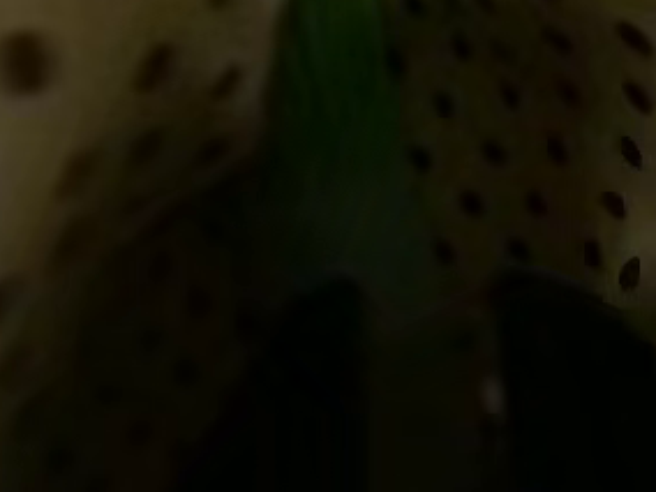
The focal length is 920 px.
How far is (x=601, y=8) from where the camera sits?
0.299 ft

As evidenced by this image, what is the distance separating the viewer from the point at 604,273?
0.356 feet

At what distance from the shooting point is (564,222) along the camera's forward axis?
112 mm

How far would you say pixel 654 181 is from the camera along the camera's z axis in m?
0.098

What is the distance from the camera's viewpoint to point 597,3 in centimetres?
9.1

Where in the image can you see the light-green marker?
[331,42]

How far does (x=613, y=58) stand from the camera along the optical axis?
95 mm

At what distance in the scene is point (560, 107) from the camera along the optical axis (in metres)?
0.107
